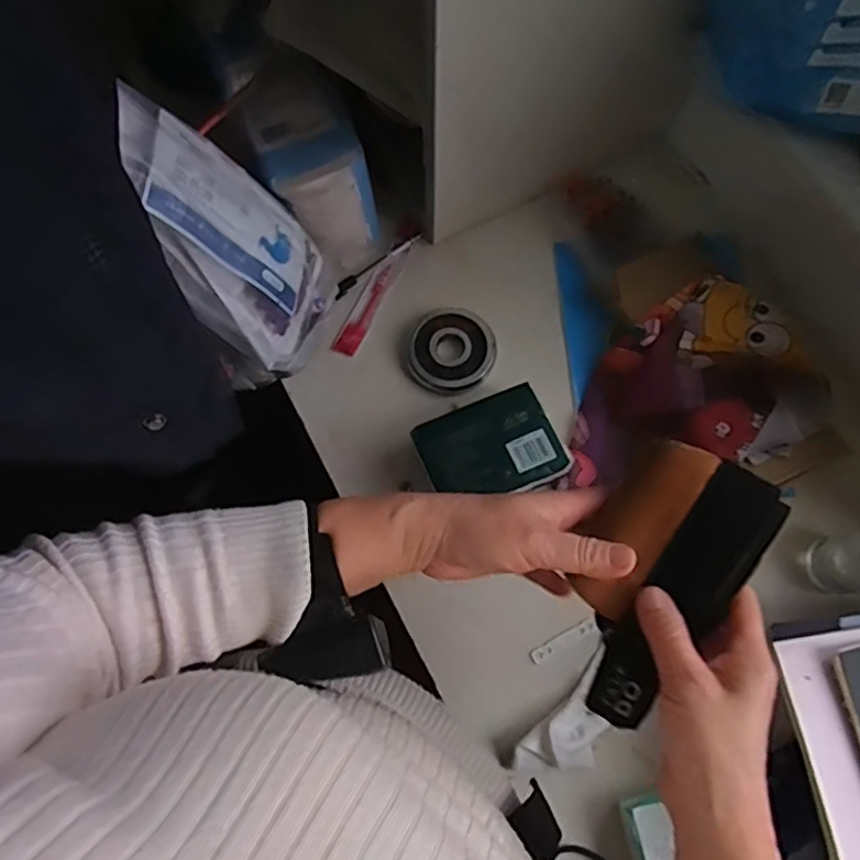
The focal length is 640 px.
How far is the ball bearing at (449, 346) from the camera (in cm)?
63.9
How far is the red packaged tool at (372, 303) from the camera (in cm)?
66.2
